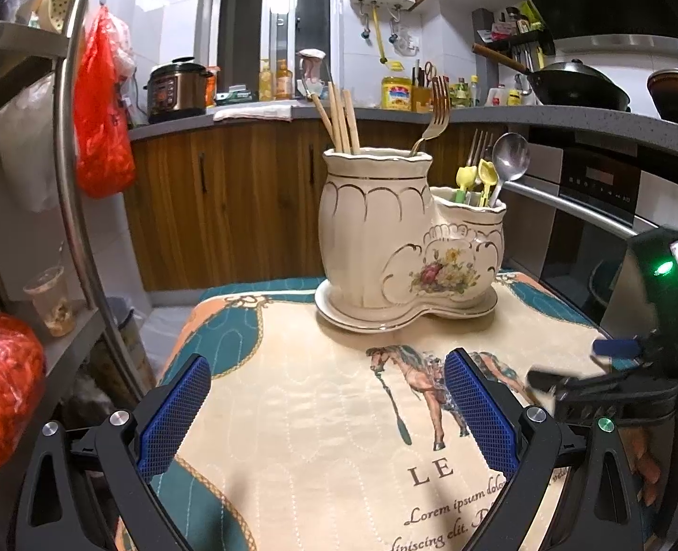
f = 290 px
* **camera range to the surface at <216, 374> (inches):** 8
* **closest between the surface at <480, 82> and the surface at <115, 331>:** surface at <115, 331>
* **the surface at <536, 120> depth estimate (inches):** 17
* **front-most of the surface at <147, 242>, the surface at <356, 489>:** surface at <356, 489>
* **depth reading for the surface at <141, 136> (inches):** 31
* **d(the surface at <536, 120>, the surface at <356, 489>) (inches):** 26
